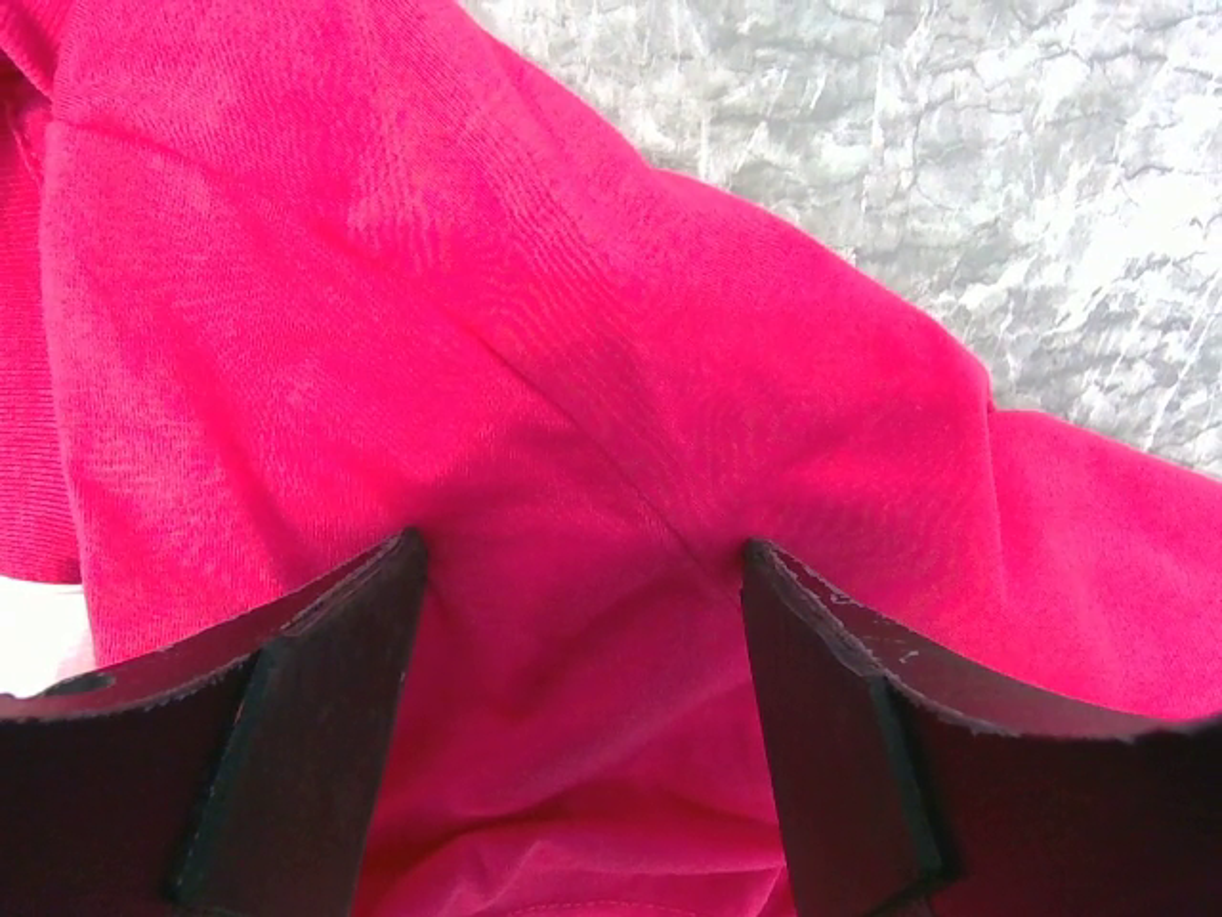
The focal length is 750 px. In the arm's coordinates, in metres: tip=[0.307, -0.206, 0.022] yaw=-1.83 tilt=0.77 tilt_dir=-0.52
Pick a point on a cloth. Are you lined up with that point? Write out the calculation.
Cloth: at (346, 285)
Spot straight below the gripper: (577, 551)
Offset right in the picture ≈ -0.043 m
Offset up in the picture ≈ 0.052 m
Picture right, in the arm's axes = (cos(yaw), sin(yaw)) = (cos(-1.83), sin(-1.83)) = (-0.256, -0.967)
Picture up, in the arm's axes = (-sin(yaw), cos(yaw)) = (0.967, -0.256)
Move = offset right * picture right + offset up * picture up = -0.043 * (-0.256, -0.967) + 0.052 * (0.967, -0.256) = (0.061, 0.028) m
New position = tip + move = (0.307, -0.206) + (0.061, 0.028) = (0.368, -0.178) m
Distance to move = sqrt(0.061^2 + 0.028^2) = 0.067 m
Lined up (within 0.02 m)? 0.067 >= 0.02, so no
